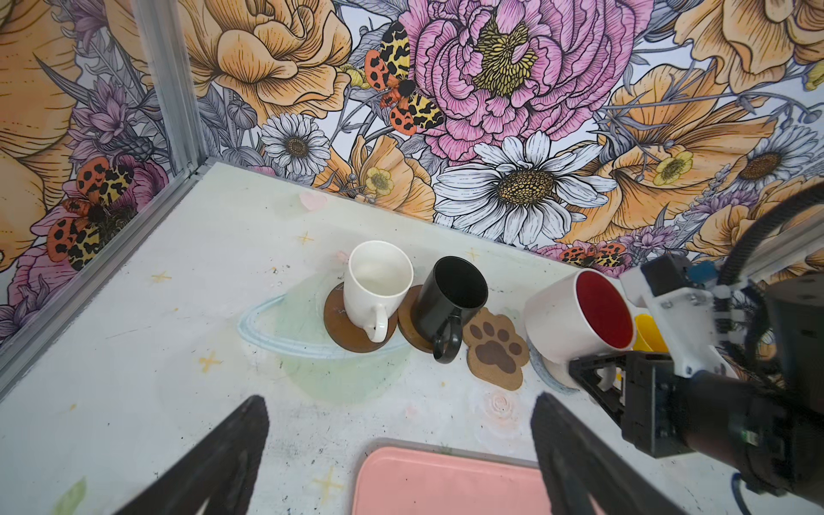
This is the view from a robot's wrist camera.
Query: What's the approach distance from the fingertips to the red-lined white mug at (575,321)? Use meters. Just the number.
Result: 0.165
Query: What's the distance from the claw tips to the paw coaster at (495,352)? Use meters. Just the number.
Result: 0.405
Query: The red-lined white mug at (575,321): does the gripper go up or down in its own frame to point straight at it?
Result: down
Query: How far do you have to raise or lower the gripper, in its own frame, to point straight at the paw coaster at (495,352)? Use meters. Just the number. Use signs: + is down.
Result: 0.255
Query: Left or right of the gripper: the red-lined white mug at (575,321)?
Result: right
